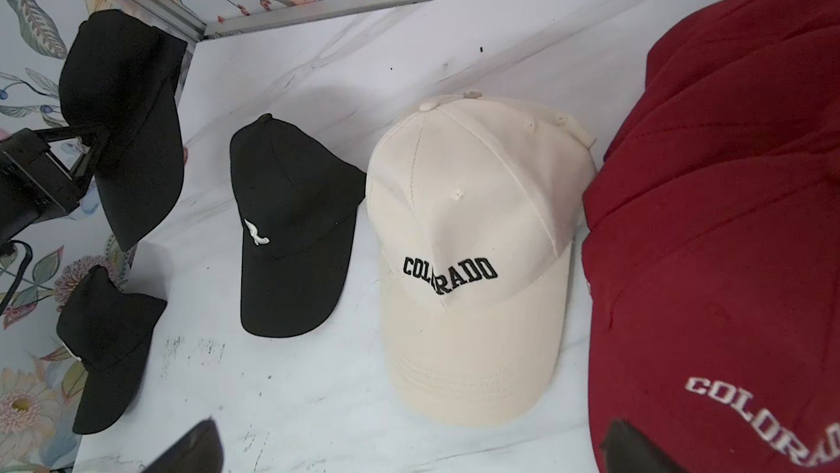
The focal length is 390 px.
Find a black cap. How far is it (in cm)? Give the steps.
Location: (297, 190)
Edge pixels: (296, 127), (303, 332)
Size in the image = √((303 - 296)² + (332 - 127)²) = 205 px
Real size ≈ 19.7 cm
Depth = focal length · real size / size in the image = 390 · 19.7 / 205 = 37.5 cm
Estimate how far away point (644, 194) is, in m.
0.219
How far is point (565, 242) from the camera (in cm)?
28.6
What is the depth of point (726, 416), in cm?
20.1
